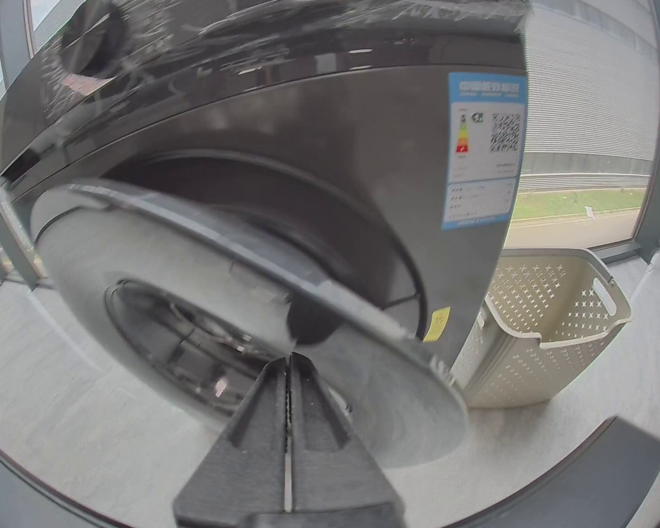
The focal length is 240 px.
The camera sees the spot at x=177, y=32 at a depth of 8 cm.
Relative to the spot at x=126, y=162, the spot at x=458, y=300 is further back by 10 cm.
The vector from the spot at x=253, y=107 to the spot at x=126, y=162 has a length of 12 cm.
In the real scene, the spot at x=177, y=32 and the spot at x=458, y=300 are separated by 33 cm, point to point.
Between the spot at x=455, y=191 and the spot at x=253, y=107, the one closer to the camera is the spot at x=253, y=107.
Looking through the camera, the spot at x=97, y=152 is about 13 cm away.
